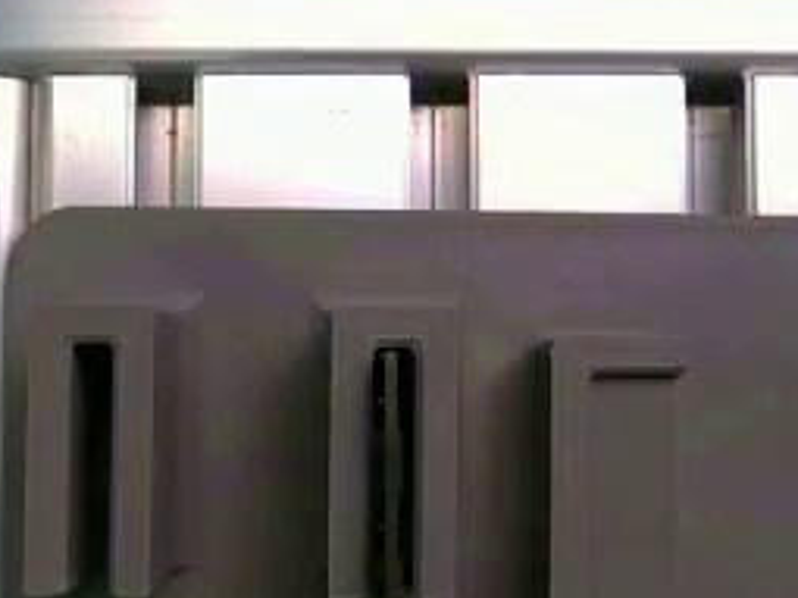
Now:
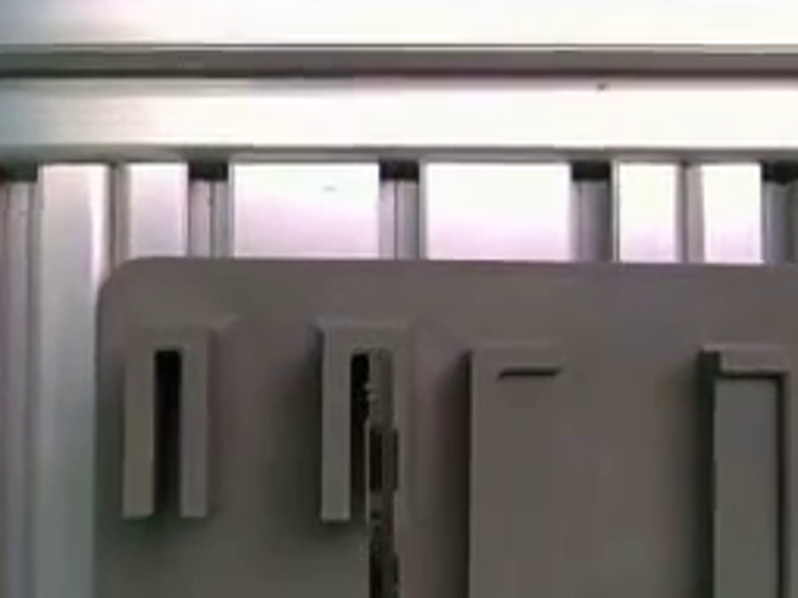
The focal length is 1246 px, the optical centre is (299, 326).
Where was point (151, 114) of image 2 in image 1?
[87, 8]
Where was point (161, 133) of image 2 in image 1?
[99, 34]
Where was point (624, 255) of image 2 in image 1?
[763, 206]
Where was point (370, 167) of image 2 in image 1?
[398, 81]
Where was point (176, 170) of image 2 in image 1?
[120, 85]
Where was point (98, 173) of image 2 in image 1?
[9, 89]
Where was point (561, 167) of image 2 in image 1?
[673, 81]
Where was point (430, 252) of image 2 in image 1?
[482, 200]
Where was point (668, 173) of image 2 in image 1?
out of view
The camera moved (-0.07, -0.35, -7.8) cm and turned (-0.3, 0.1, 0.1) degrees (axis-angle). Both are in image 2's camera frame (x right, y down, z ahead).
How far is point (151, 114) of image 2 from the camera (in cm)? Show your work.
Match in image 1: (87, 8)
Lens distortion: small
With the camera's turn undone = (87, 8) rotated by (0.3, -0.1, -0.1) degrees = (84, 1)
Shift in y = 1 - 114 = -113 px
Pixels from centre = 1 - 326 = -325 px
Depth = (focal length × move down - pixels from centre × move ahead) / shift = (1246 × (-0.35) - (-325) × (-7.8)) / (-113) = (-436.1 - 2535) / (-113) = -2971.1 / (-113) = 26.3 cm
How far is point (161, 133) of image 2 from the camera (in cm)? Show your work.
Match in image 1: (99, 34)
Lens distortion: small
With the camera's turn undone = (99, 34) rotated by (0.3, -0.1, -0.1) degrees = (96, 27)
Shift in y = 27 - 133 = -106 px
Pixels from centre = 27 - 326 = -299 px
Depth = (focal length × move down - pixels from centre × move ahead) / shift = (1246 × (-0.35) - (-299) × (-7.8)) / (-106) = (-436.1 - 2332.2) / (-106) = -2768.3 / (-106) = 26.1 cm
